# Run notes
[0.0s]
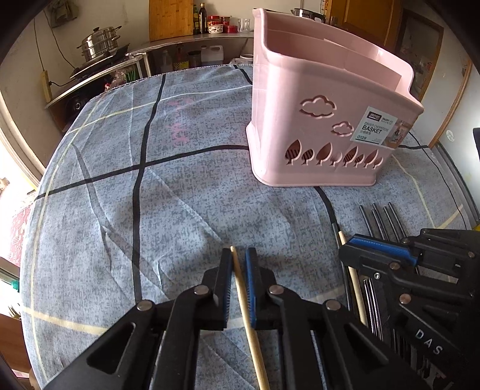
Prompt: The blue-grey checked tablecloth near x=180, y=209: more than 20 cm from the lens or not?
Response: No.

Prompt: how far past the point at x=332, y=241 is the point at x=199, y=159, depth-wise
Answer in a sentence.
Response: It's 3.8 cm deeper.

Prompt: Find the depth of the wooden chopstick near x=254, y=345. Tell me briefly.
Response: 9.1 cm, roughly.

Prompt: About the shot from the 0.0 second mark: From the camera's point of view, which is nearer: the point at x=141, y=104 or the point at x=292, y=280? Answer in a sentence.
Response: The closer one is the point at x=292, y=280.

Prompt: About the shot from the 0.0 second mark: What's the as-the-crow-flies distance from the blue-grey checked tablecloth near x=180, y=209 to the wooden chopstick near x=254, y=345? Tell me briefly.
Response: Close to 11.2 cm.

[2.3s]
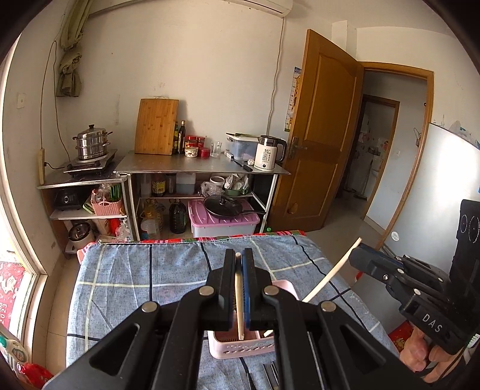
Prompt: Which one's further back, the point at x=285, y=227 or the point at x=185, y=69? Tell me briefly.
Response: The point at x=285, y=227.

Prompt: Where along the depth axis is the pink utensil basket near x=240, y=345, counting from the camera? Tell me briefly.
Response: 23.7 cm or so.

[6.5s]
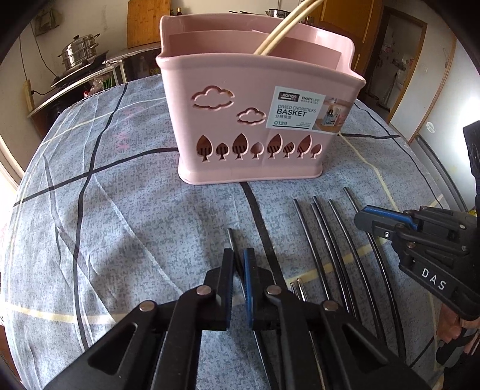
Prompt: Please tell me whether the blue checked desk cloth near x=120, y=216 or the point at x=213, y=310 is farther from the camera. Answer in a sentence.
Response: That would be the blue checked desk cloth near x=120, y=216.

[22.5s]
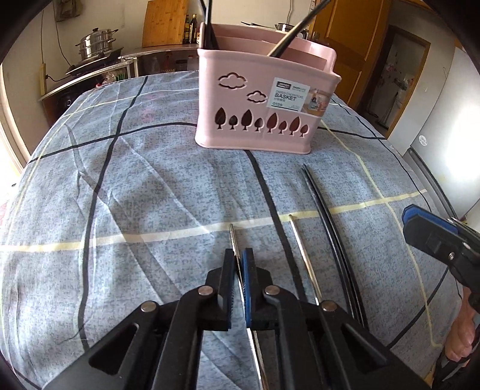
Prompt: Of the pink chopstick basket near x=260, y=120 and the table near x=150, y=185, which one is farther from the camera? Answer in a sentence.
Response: The pink chopstick basket is farther.

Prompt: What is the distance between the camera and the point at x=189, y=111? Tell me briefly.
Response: Close to 23.7 cm.

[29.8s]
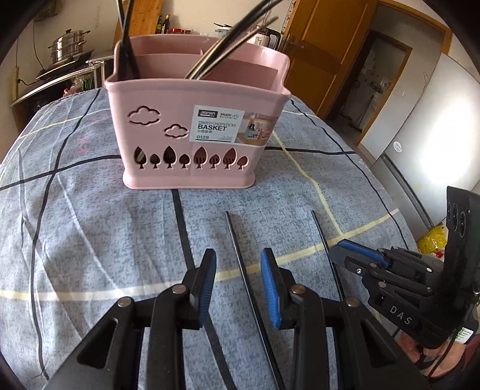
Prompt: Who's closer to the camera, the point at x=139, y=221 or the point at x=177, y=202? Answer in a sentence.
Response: The nearer one is the point at x=139, y=221.

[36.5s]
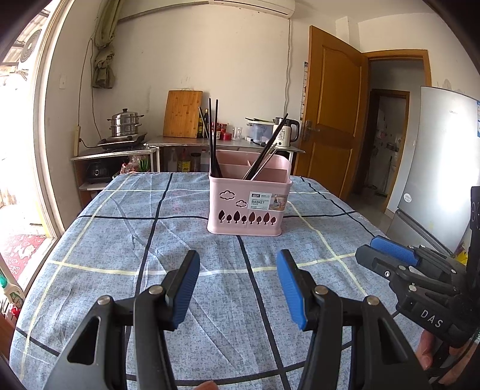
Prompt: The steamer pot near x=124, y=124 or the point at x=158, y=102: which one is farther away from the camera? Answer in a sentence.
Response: The point at x=158, y=102 sits farther back.

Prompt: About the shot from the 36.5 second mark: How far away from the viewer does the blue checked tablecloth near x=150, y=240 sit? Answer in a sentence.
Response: I'd estimate 29.4 cm.

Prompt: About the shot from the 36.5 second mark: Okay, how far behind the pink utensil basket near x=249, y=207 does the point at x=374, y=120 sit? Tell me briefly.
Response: Close to 201.1 cm.

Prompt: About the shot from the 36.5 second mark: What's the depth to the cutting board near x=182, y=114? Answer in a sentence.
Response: The camera is 139.5 cm from the cutting board near x=182, y=114.

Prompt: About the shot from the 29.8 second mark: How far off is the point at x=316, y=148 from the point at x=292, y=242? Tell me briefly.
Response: Looks like 21.0 cm.

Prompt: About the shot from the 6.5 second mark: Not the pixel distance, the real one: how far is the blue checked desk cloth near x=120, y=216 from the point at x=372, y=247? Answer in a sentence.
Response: That's roughly 22.4 cm.

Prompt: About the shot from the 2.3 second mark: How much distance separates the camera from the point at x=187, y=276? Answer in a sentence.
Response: The point at x=187, y=276 sits about 43.5 cm away.

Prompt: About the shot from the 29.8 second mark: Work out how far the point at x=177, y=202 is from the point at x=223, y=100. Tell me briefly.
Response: Just about 9.9 cm.

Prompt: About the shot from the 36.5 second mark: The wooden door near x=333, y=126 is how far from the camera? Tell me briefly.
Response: Looks like 140.7 cm.

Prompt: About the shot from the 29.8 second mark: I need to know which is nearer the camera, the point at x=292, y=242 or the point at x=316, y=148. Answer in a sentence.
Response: Pretty sure it's the point at x=292, y=242.

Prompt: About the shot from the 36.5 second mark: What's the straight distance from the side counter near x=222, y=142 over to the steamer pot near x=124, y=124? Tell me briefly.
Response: Close to 77.3 cm.

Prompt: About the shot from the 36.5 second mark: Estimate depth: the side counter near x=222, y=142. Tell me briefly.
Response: Roughly 134.1 cm from the viewpoint.

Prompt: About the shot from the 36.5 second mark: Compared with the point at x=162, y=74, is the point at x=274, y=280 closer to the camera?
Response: Yes.

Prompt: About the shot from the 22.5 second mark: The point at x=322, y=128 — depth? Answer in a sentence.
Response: The point at x=322, y=128 sits about 26.7 cm away.

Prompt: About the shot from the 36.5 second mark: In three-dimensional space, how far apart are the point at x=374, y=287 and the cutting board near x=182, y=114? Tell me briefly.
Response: About 164.7 cm.

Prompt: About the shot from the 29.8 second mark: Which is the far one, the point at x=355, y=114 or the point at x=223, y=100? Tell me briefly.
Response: the point at x=355, y=114

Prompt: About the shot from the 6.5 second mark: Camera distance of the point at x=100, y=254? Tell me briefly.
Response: About 11.3 cm from the camera.

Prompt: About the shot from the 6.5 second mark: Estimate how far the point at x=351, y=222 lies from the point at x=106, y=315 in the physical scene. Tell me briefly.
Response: Straight line: 21.5 cm.

